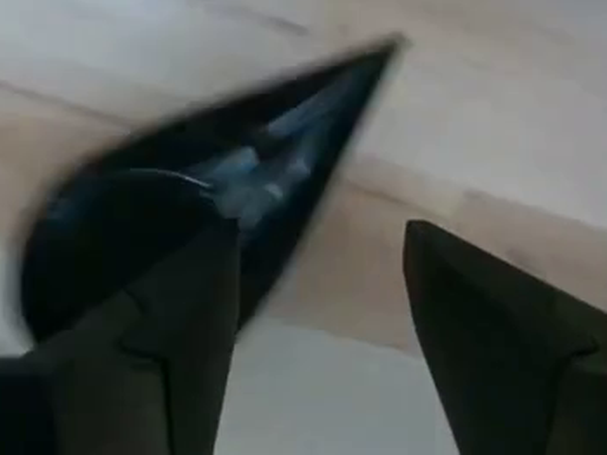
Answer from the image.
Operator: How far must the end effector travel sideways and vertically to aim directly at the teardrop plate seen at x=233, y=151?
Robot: Slide 0.018 metres to the left and 0.010 metres up.
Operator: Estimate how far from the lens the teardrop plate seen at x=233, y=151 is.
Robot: Approximately 0.124 metres.
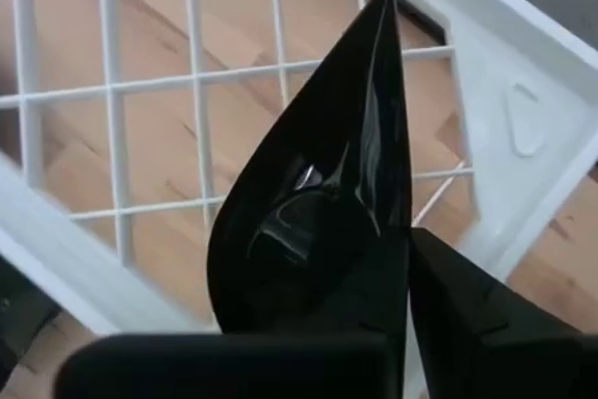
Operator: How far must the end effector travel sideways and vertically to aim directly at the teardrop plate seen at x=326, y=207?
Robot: Slide 0.020 metres to the left and 0.008 metres up.
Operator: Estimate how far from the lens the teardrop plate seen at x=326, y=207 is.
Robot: Approximately 0.110 metres.
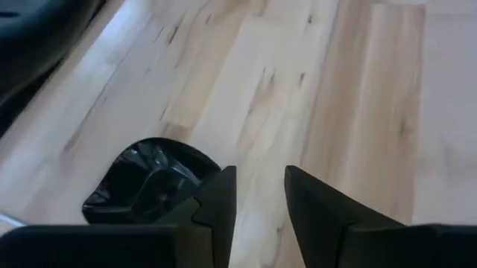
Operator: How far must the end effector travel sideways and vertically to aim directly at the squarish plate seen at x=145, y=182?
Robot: Slide 0.088 metres to the left and 0.048 metres down.
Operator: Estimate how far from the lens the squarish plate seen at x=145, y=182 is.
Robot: Approximately 0.198 metres.
